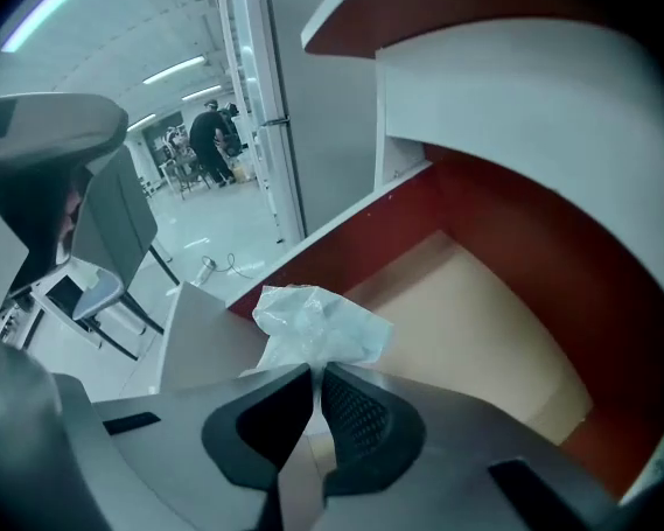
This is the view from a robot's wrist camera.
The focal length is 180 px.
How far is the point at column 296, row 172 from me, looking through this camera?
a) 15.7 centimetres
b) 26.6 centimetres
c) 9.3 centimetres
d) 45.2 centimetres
d)
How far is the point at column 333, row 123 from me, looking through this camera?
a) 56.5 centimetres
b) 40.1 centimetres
b)
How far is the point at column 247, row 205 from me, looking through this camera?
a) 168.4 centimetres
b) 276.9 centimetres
a)
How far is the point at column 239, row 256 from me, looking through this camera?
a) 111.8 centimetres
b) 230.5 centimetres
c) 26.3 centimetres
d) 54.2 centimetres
a)
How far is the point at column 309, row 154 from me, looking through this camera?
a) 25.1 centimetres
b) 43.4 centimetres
b)
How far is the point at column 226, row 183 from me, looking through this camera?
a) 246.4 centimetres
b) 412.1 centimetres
a)
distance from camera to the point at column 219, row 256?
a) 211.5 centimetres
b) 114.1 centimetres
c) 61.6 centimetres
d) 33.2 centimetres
b)
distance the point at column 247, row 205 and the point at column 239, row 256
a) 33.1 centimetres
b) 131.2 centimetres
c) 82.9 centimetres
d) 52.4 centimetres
c)
